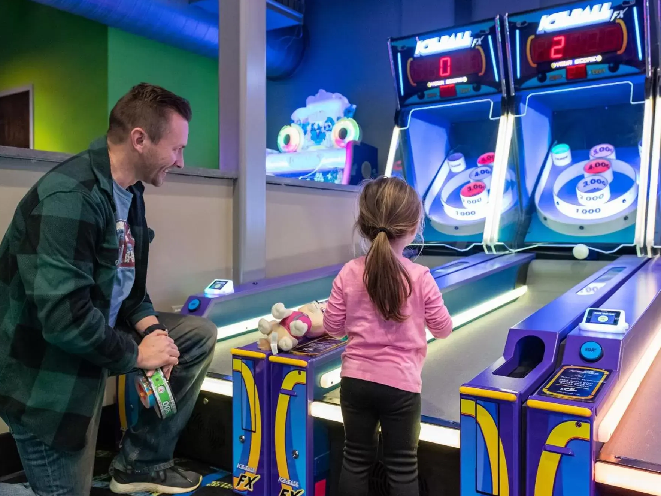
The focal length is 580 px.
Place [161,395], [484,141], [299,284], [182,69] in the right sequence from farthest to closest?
[182,69] → [484,141] → [299,284] → [161,395]

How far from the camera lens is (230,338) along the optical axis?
2.70 meters

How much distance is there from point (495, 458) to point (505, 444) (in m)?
0.04

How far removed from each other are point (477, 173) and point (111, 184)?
10.1ft

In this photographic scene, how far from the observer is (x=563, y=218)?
3618mm

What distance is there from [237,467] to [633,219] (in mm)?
2706

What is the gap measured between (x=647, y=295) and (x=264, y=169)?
196 cm

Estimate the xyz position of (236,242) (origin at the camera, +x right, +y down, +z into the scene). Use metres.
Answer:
(-0.50, -0.03, 3.11)

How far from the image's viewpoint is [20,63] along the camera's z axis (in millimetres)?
6792

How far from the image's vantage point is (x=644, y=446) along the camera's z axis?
1.46m

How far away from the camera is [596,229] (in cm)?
349

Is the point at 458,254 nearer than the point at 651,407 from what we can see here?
No

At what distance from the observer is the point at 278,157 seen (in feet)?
18.6

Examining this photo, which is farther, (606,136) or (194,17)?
(194,17)

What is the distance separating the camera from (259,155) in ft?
10.4

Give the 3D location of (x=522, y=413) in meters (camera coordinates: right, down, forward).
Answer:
(0.48, 0.41, 1.43)

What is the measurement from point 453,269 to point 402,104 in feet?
5.05

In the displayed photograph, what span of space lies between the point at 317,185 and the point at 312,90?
114 inches

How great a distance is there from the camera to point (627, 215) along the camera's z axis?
3.41m

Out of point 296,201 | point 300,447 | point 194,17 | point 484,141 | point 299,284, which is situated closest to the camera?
point 300,447

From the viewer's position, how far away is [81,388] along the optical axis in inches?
55.0

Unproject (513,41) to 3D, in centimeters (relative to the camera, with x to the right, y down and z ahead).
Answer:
(119, -135, 375)

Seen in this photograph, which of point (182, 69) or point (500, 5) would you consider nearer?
point (500, 5)
